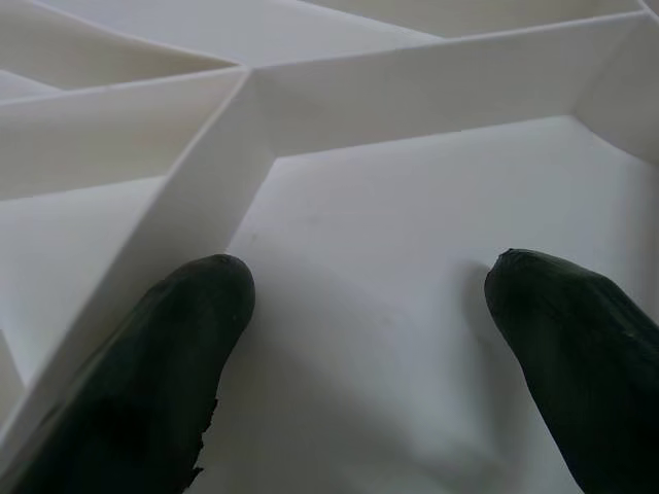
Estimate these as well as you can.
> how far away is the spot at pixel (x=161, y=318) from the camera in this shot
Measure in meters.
0.068 meters
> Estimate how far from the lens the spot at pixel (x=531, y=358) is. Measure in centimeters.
8.1 centimeters
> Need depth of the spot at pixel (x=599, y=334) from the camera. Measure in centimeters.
6.4 centimeters
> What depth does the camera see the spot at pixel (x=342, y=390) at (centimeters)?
9.9 centimeters
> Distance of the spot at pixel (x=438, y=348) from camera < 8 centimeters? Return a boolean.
false
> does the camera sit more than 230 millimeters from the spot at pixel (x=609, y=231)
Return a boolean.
false
